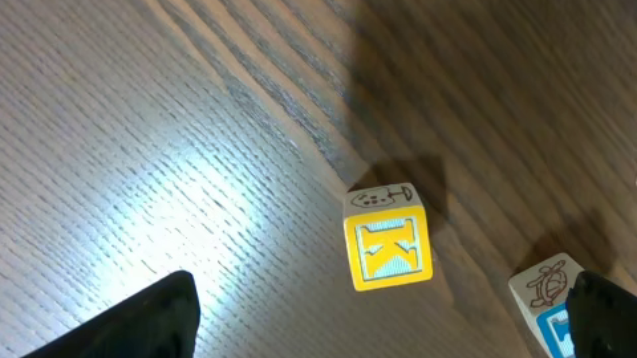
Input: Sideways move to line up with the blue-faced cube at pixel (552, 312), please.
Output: right 6.9 cm
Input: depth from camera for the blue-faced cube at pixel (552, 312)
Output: 16.9 cm
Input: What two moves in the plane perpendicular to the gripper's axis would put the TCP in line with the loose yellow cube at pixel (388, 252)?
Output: right 0.4 cm, down 3.2 cm
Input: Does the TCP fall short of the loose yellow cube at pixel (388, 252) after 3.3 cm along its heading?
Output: yes
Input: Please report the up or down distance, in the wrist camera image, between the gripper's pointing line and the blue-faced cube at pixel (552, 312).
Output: down 6.1 cm
